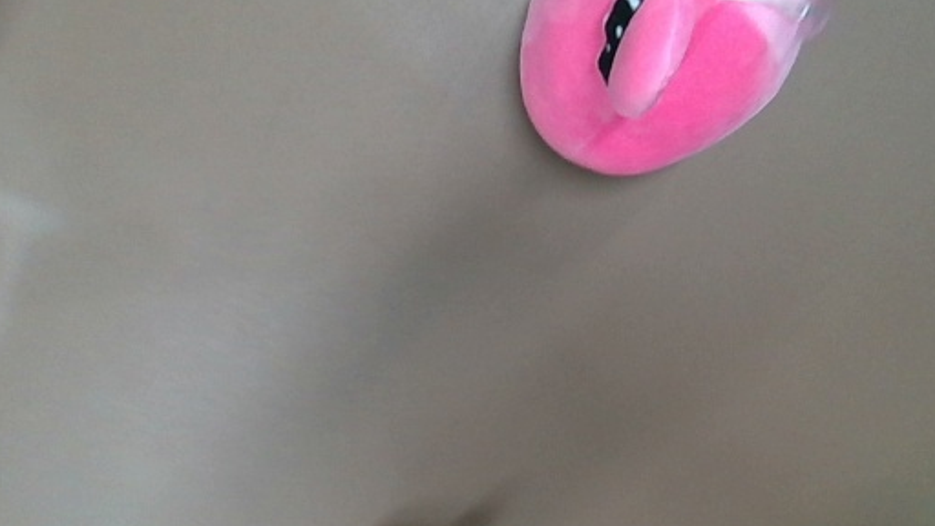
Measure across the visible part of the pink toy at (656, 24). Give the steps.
Physical size ~ 15.4 cm
Opposite edges: (526, 24), (808, 24)
Apparent size = 808 - 526 = 282 px
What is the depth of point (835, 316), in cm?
54.3
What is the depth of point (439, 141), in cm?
52.0
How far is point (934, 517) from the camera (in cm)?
60.3
